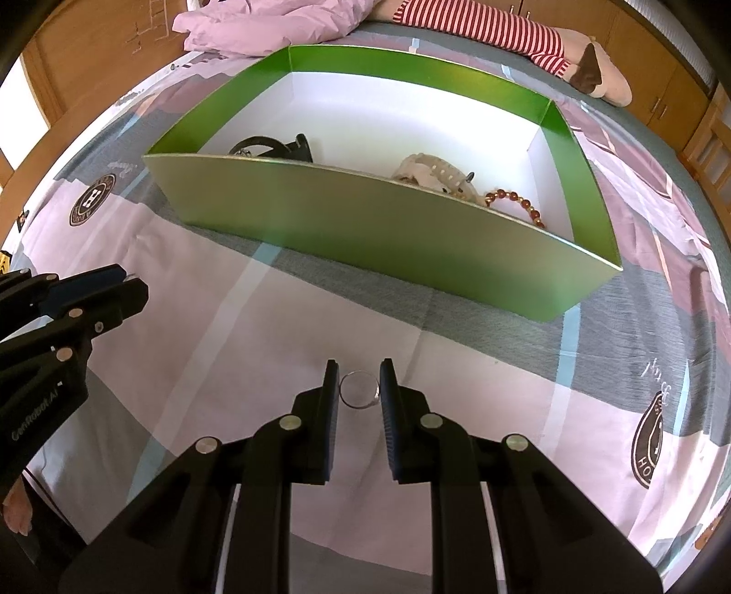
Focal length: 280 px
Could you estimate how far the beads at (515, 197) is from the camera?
Roughly 19.5 centimeters.
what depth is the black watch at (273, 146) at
It's 18.7 centimeters away.
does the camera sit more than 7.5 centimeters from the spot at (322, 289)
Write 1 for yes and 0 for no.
1
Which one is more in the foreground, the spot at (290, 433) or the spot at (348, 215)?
The spot at (290, 433), it seems.
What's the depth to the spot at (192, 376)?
Roughly 13.8 centimeters.
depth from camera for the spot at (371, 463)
12.4 centimeters from the camera.
